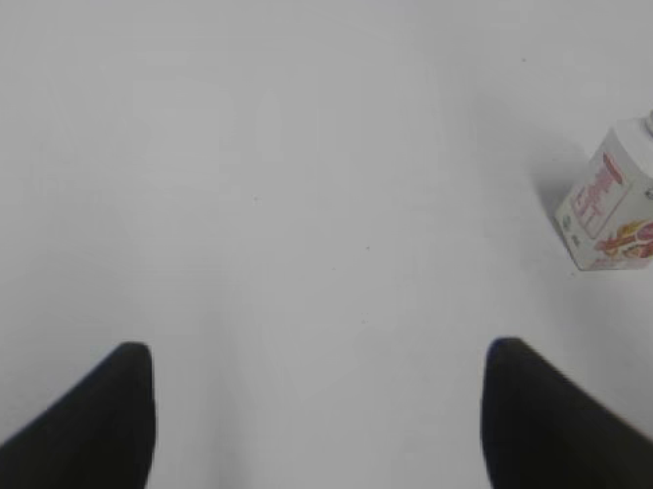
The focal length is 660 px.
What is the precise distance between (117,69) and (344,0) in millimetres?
242

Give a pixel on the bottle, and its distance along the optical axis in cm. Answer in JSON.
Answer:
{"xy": [638, 188], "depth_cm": 41.3}

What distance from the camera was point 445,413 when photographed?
389mm

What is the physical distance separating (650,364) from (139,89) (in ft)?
1.369

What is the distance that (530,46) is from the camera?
0.645 metres

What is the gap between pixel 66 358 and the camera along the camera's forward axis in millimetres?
376

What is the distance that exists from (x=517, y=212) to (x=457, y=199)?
0.045 metres

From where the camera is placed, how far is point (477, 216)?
48.9 centimetres

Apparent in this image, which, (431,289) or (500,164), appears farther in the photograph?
(500,164)

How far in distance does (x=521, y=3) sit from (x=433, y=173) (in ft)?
0.988

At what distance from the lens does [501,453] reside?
0.116 metres

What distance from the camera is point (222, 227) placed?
44.9cm

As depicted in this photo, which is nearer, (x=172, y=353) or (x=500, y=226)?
(x=172, y=353)

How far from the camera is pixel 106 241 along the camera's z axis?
429 mm

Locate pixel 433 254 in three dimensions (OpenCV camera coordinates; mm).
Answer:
(74, 7, 461)

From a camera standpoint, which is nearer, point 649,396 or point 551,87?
point 649,396

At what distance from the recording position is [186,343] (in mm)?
393

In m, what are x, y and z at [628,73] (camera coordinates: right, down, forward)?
(0.294, -0.168, 0.650)
